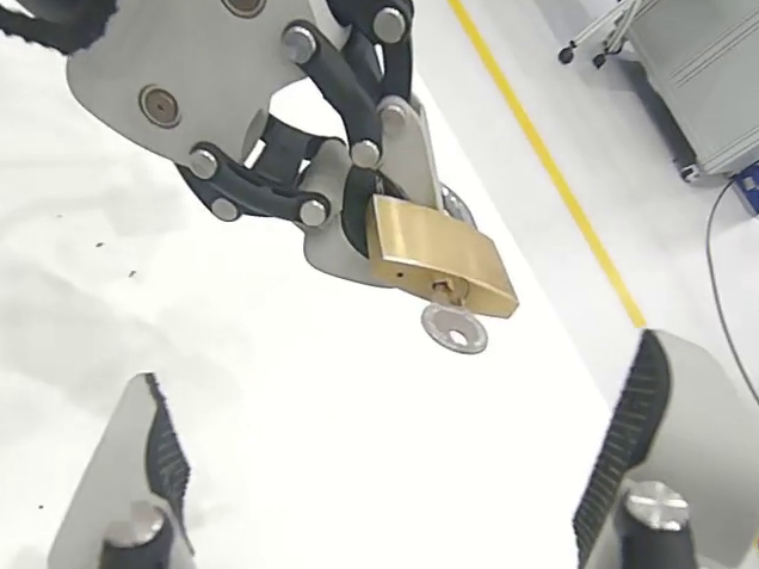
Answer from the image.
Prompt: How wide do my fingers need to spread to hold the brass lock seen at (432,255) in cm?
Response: 2.6 cm.

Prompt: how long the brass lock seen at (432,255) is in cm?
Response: 4.3 cm.

